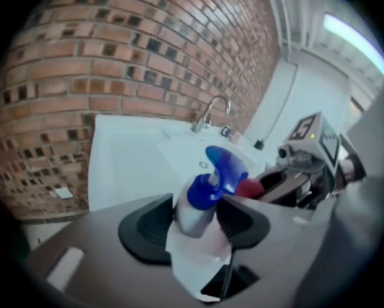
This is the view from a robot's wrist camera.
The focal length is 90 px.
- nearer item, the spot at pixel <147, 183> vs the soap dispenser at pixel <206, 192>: the soap dispenser at pixel <206, 192>
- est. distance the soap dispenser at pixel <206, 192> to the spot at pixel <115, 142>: 312 mm
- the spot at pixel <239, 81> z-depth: 598 mm
